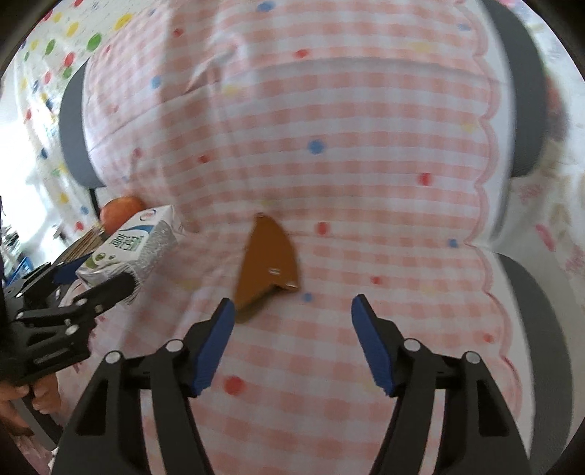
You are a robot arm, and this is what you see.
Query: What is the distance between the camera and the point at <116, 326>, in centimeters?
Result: About 16.6 cm
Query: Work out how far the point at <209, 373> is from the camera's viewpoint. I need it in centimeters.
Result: About 7.2 cm
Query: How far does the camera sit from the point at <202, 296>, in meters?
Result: About 0.193 m
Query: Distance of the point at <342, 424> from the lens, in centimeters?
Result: About 11.0 cm
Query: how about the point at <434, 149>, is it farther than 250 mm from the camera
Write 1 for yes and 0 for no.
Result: 0
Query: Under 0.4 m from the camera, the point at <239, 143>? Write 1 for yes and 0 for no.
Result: 1
